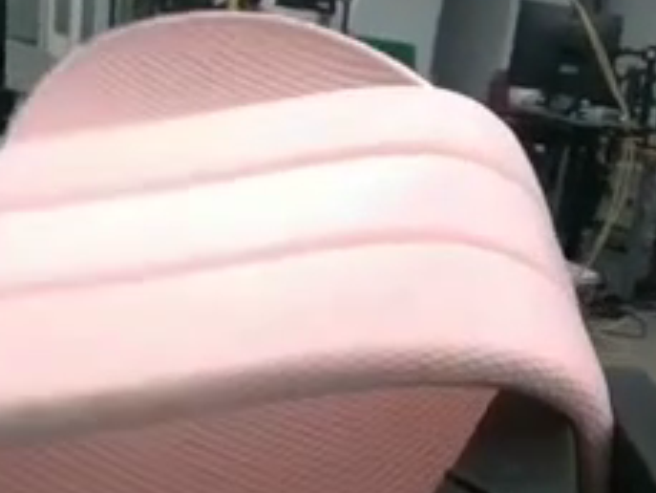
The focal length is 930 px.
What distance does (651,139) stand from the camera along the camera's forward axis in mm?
4386

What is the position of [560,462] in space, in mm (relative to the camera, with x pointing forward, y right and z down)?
(76, 20, 18)

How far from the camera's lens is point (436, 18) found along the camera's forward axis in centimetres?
537.7

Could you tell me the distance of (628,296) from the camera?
4.254 meters

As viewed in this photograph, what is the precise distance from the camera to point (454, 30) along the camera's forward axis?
537.6 cm

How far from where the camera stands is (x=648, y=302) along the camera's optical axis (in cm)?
431.2

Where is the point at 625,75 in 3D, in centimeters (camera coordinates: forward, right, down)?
(462.4, 154.1, -88.9)

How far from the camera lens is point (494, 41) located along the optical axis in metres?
5.322

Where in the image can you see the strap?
[167, 305]

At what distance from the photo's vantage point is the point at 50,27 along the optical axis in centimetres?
540.4

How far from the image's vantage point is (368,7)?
17.626ft
